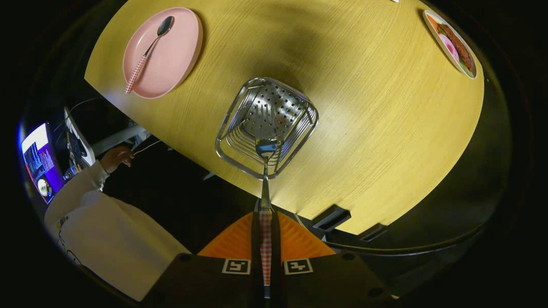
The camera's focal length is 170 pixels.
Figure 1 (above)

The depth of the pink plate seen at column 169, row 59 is 204 millimetres.
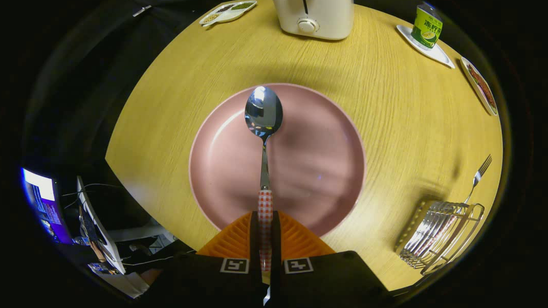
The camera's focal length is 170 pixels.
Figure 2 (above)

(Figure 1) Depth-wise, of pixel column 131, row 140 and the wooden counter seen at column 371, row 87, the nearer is the wooden counter seen at column 371, row 87.
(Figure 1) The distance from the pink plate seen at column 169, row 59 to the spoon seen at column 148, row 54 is 68 millimetres.
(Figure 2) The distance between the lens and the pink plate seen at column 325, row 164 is 181 millimetres.
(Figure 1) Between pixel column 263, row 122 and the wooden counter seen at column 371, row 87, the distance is 174 millimetres.
